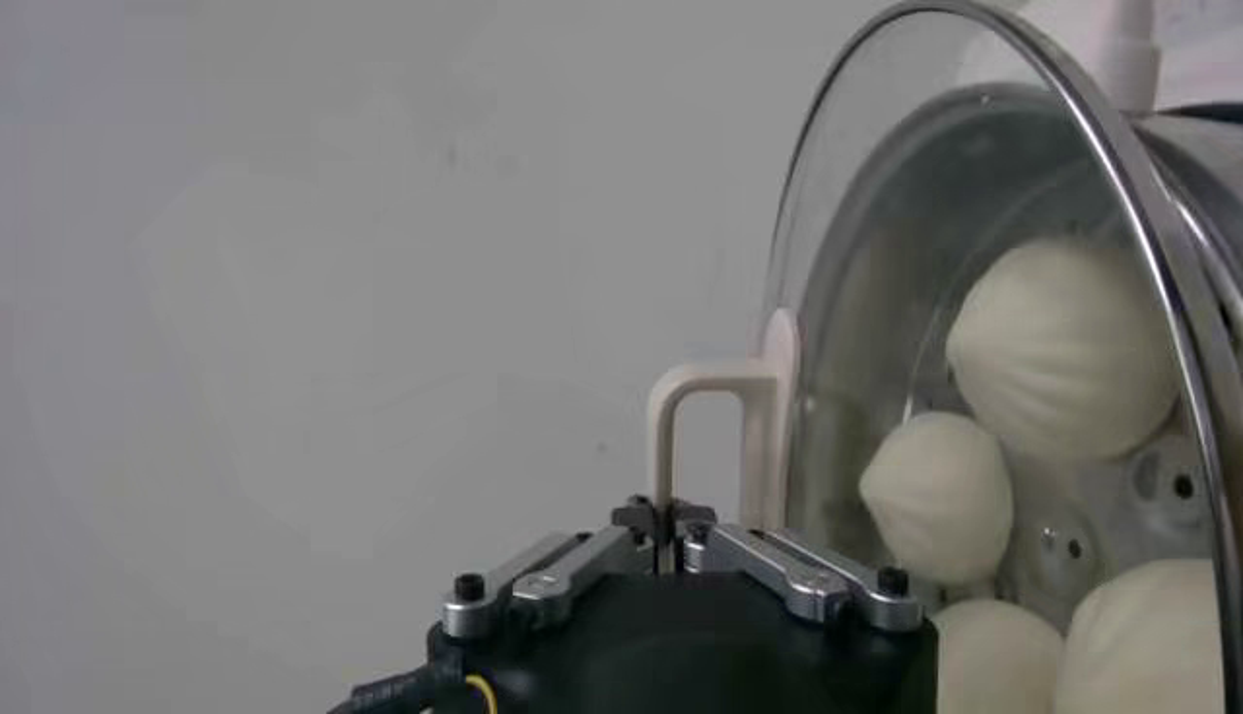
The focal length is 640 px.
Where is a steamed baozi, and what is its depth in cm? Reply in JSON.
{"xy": [935, 484], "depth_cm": 27.2}
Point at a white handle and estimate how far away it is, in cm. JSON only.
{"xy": [758, 377], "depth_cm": 23.0}
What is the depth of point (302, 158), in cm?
50.8
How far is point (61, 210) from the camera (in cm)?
51.3
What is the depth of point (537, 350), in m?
0.531
